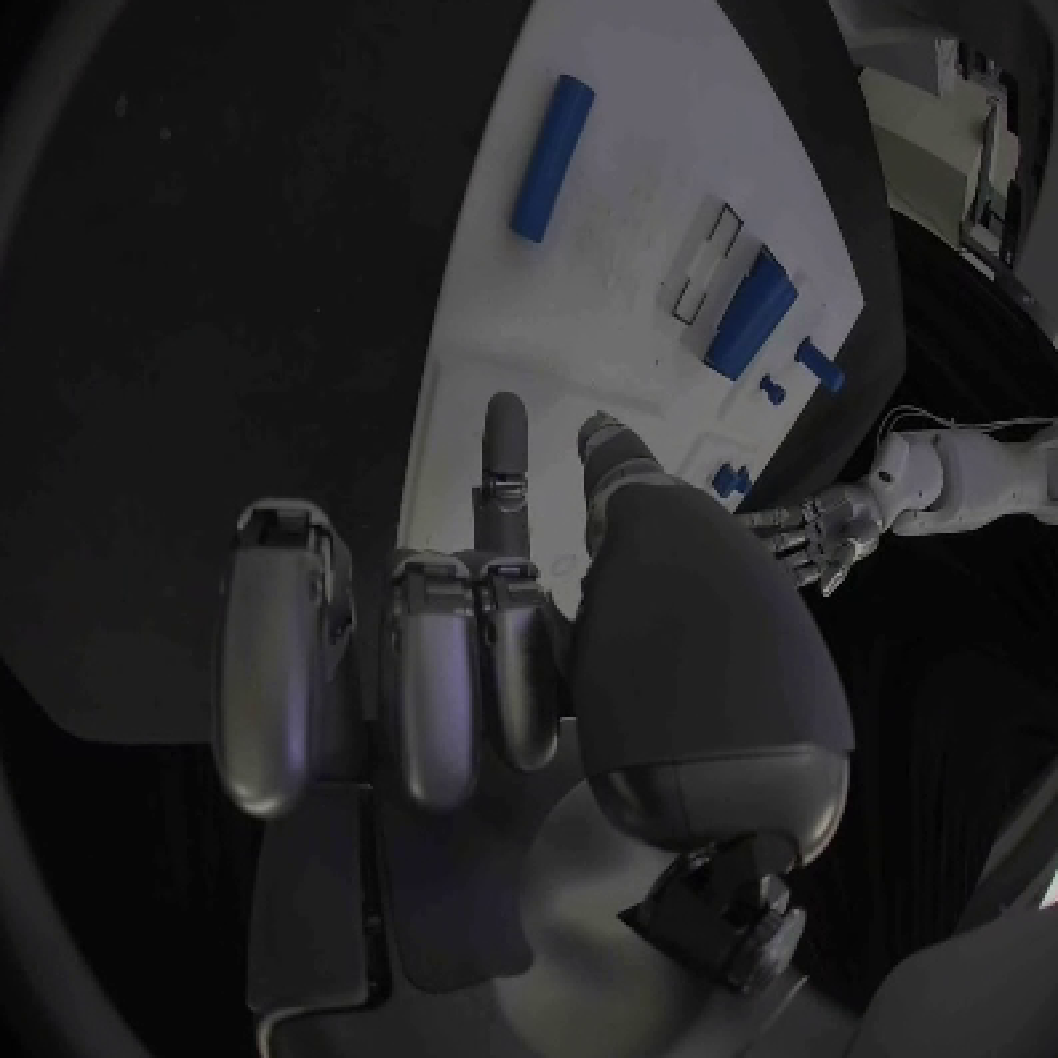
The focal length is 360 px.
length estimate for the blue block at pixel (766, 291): 6.4 cm.
